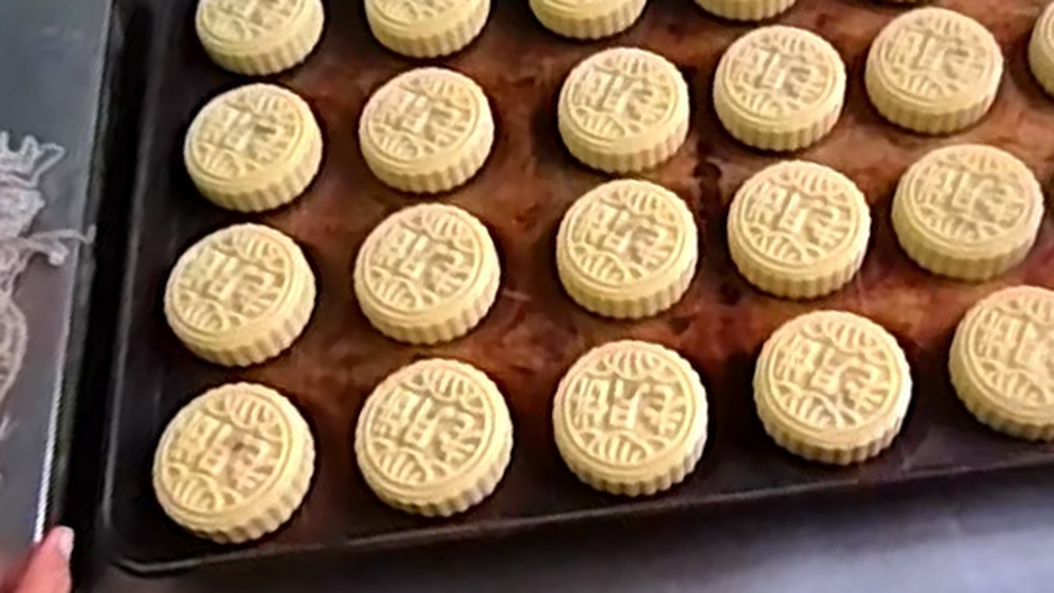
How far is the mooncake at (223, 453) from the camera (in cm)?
57.3
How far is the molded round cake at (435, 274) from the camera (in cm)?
62.4
